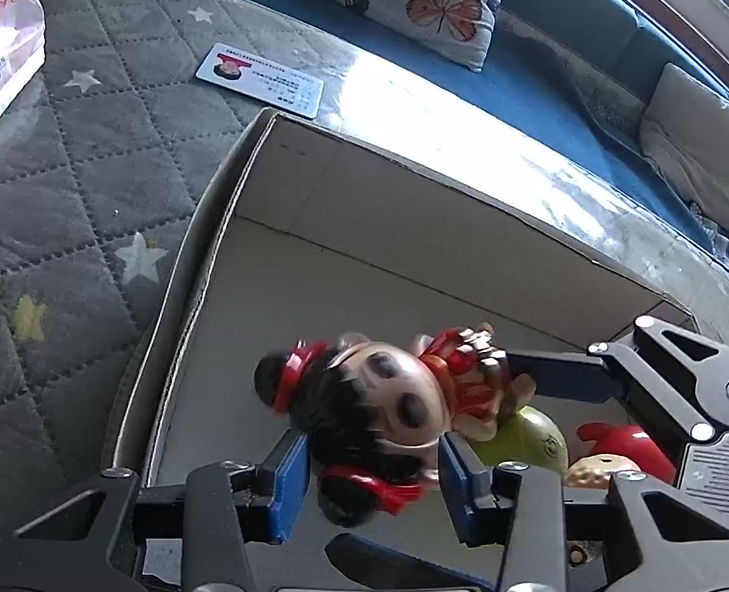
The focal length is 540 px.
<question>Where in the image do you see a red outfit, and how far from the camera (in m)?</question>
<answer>x=478, y=389, 0.191 m</answer>
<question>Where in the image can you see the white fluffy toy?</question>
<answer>not in this picture</answer>
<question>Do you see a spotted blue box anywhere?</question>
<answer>no</answer>
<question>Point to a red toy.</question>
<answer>x=624, y=448</answer>
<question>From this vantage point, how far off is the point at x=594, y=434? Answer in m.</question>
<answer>0.258</answer>
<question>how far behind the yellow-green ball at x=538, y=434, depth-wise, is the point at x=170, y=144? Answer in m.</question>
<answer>0.072</answer>
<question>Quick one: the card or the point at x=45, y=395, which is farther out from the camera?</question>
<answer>card</answer>
